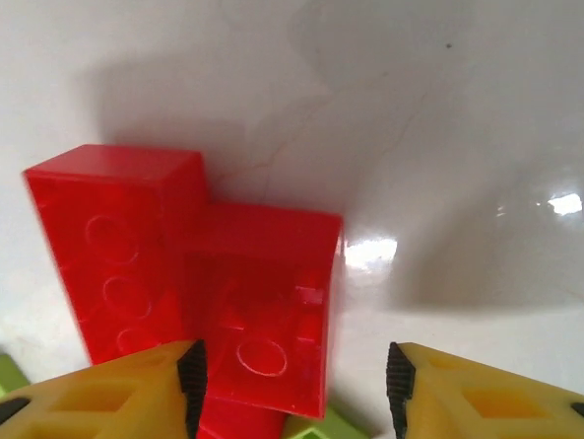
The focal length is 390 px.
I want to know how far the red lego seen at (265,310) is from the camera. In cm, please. 8 cm
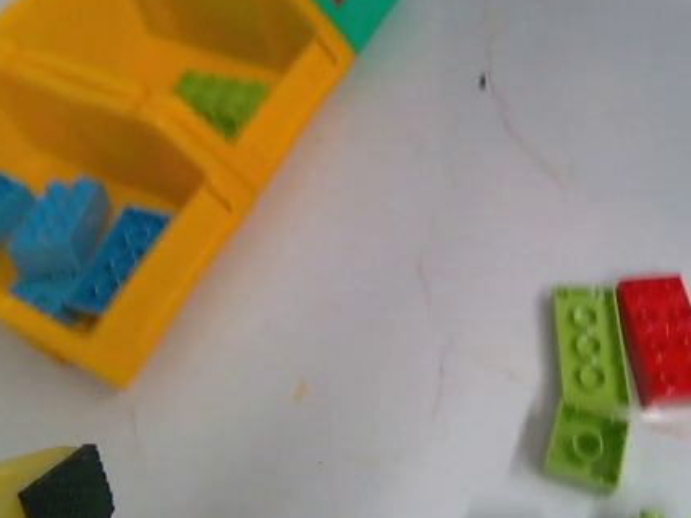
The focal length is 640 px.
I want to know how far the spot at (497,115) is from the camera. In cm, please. 40 cm
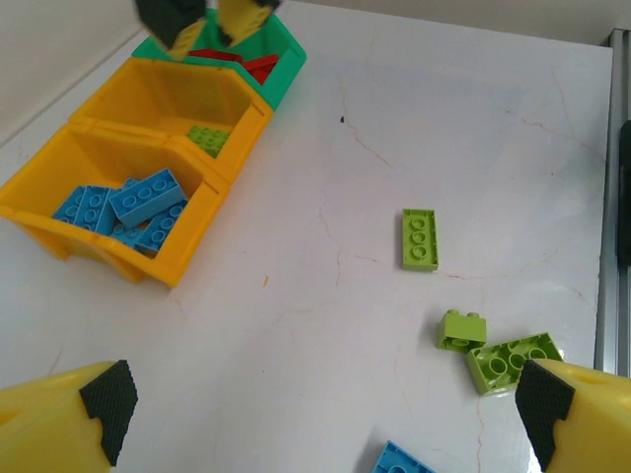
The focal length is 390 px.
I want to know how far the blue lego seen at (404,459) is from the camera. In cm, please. 27 cm
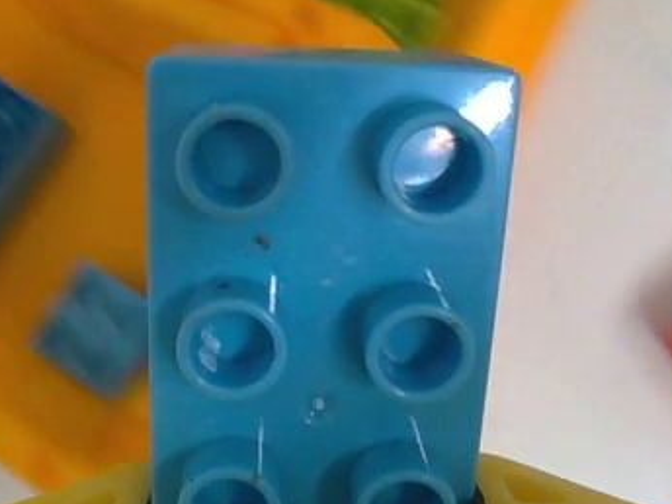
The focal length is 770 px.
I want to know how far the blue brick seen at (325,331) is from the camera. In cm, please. 7 cm
